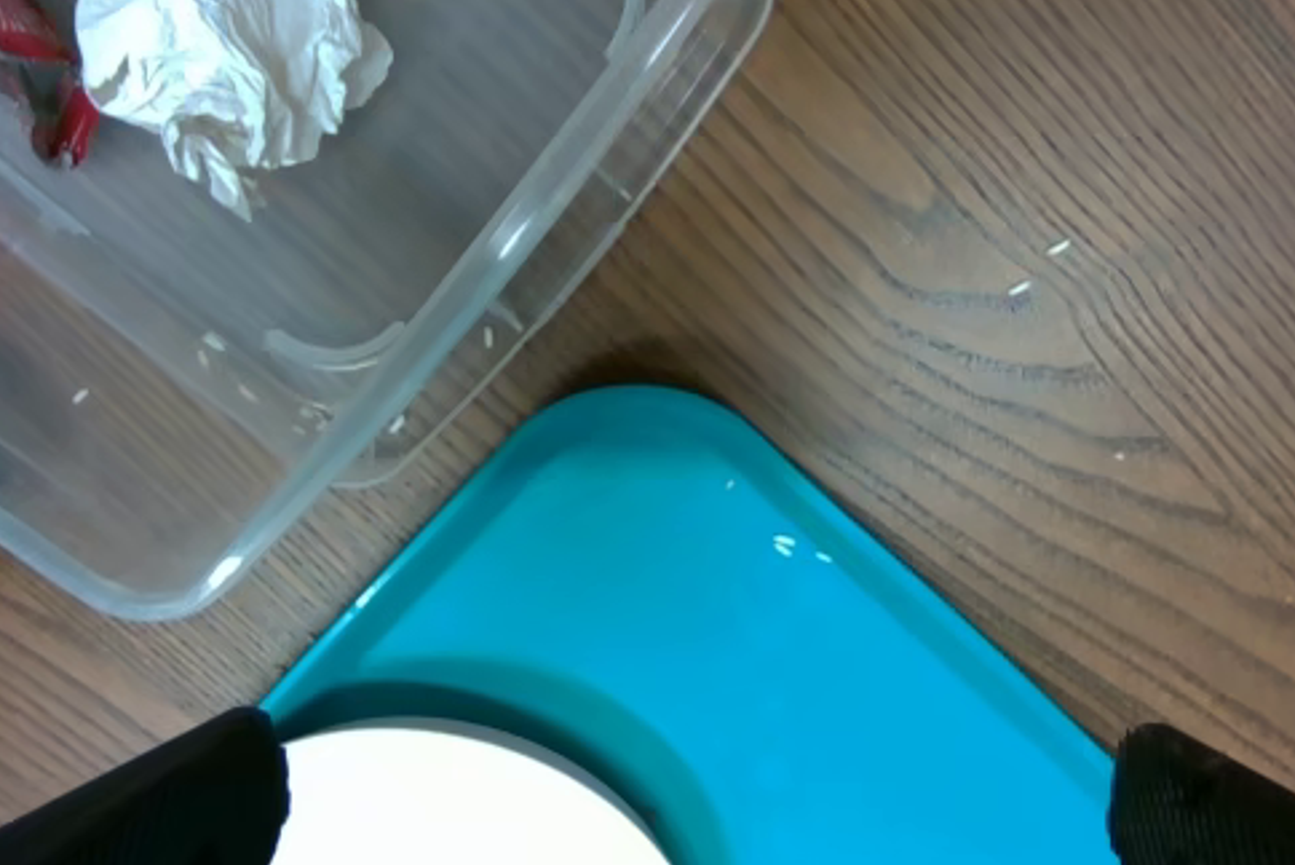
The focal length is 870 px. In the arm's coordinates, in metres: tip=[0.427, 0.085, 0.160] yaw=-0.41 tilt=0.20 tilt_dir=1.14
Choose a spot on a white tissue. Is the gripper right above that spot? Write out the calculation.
White tissue: at (231, 54)
Spot straight below the gripper: (699, 426)
Gap right in the picture ≈ -0.102 m
Gap up in the picture ≈ 0.092 m
Picture right, in the arm's axes = (cos(yaw), sin(yaw)) = (cos(-0.41), sin(-0.41)) = (0.917, -0.399)
Picture up, in the arm's axes = (-sin(yaw), cos(yaw)) = (0.399, 0.917)
Move = gap right × picture right + gap up × picture up = -0.102 × (0.917, -0.399) + 0.092 × (0.399, 0.917) = (-0.057, 0.125) m
Target = tip + move = (0.427, 0.085) + (-0.057, 0.125) = (0.370, 0.210) m
Distance to move = √((-0.057)² + 0.125²) = 0.137 m
Lined up (within 0.02 m)? 0.137 ≥ 0.02, so no
